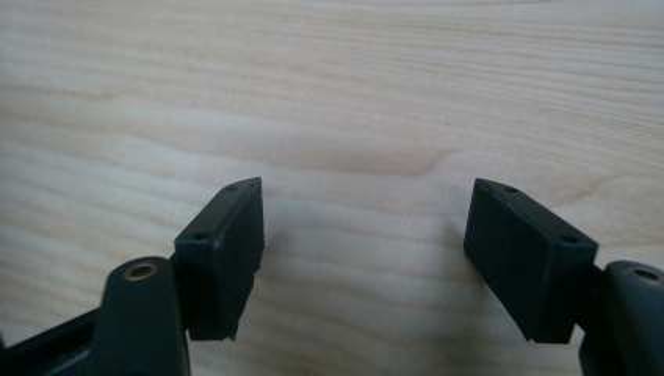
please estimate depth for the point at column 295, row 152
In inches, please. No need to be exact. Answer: Approximately 5 in.
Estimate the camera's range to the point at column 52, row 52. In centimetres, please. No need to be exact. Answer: Close to 15 cm.
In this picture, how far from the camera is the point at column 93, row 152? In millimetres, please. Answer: The camera is 125 mm from the point at column 93, row 152.
